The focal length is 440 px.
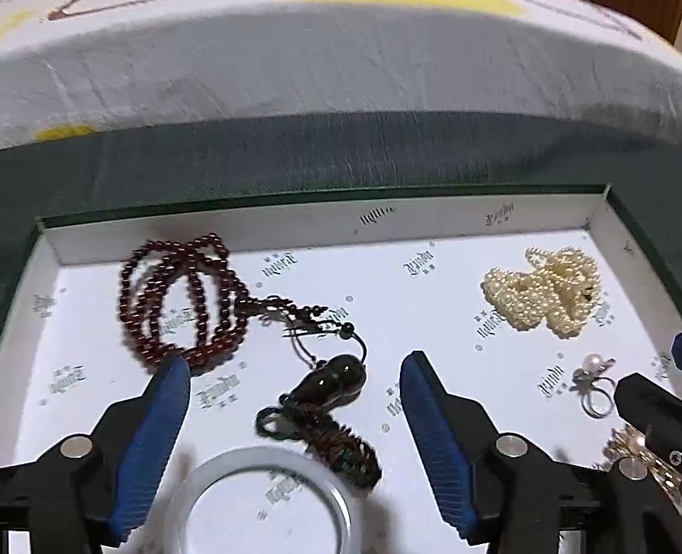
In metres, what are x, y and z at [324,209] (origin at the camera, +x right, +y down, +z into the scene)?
(-0.008, -0.033, 0.211)

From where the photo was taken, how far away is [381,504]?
0.148 meters

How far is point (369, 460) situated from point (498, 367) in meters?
0.077

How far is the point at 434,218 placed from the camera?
0.743 feet

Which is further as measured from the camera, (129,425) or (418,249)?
(418,249)

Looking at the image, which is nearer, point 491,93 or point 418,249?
point 418,249

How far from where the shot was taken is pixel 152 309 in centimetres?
19.0

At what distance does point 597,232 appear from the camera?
24.2 cm

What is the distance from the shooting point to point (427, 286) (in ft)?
0.707

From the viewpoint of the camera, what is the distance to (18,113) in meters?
0.311

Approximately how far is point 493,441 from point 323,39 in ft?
1.097

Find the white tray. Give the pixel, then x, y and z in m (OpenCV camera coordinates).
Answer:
(48, 334), at (-0.142, 0.031, 0.179)

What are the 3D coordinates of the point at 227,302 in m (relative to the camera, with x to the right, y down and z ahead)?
(-0.049, 0.011, 0.187)

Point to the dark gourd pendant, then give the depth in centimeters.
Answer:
(332, 380), 16.6 centimeters

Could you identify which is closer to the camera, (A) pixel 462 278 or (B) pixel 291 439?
(B) pixel 291 439

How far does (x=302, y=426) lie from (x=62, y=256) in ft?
0.511

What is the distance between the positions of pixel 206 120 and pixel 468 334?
277 mm

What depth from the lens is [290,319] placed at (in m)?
0.196

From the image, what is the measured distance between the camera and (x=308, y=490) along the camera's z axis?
0.149 m
